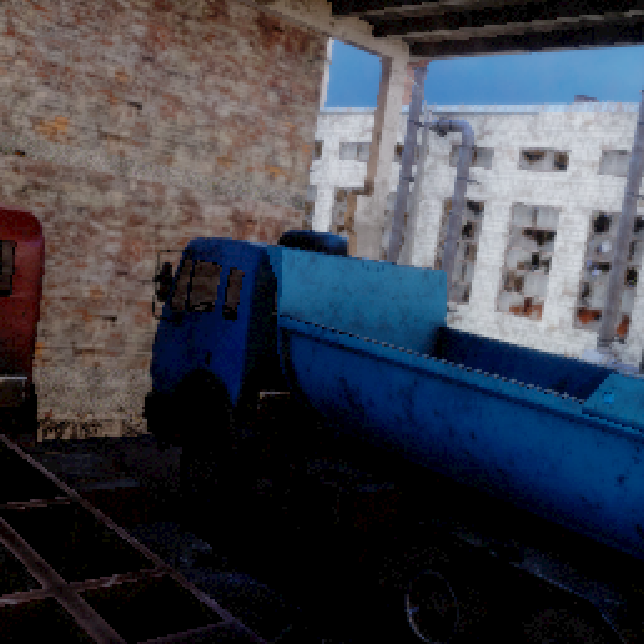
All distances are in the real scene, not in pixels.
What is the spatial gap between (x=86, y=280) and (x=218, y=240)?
3.83m

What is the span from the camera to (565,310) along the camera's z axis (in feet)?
110

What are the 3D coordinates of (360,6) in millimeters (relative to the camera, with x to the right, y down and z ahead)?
(780, -5479, 14089)

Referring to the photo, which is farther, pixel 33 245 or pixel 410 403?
pixel 33 245

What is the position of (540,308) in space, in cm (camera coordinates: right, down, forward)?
(1093, -71, 3819)

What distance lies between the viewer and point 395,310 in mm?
10756

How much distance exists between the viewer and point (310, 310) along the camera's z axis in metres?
9.93

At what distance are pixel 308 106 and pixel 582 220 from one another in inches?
815

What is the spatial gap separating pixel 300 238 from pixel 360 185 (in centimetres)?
3463

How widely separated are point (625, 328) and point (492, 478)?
2932cm

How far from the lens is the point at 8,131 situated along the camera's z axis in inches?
507

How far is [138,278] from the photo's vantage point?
47.2ft

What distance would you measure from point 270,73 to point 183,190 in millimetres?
2756

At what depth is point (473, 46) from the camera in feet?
48.1

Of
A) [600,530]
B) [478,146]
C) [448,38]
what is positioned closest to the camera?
[600,530]

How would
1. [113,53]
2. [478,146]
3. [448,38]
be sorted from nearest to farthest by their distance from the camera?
[113,53]
[448,38]
[478,146]

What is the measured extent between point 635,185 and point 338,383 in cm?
2474

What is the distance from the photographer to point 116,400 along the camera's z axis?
572 inches

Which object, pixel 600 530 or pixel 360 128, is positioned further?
pixel 360 128

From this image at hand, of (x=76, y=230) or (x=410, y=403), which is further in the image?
(x=76, y=230)

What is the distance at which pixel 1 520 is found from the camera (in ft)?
19.9

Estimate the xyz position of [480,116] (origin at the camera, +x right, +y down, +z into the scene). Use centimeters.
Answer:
(786, -1000, 3811)

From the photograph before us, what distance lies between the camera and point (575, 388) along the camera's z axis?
9.29 m
